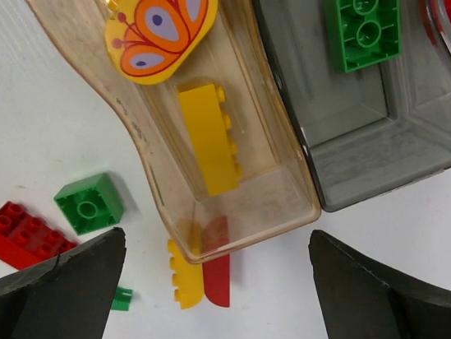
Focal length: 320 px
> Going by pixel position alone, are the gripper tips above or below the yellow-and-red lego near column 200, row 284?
above
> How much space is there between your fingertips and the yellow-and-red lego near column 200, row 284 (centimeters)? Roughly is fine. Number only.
10
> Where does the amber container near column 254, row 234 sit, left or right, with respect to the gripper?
right
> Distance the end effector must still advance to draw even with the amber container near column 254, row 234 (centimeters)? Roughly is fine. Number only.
2
